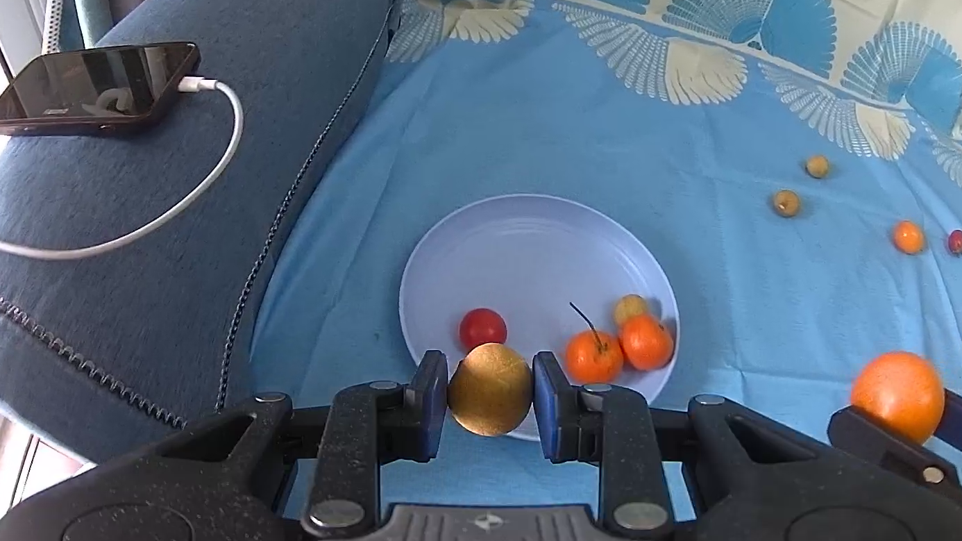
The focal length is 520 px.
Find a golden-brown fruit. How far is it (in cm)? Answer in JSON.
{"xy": [490, 389], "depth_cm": 12.6}
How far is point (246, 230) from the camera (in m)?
0.31
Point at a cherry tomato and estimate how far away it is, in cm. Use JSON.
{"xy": [483, 328], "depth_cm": 33.0}
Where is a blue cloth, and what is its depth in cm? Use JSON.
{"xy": [715, 136], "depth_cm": 52.2}
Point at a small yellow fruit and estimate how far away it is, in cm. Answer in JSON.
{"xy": [630, 308], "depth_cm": 35.5}
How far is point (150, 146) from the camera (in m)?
0.23
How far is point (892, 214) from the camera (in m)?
0.48
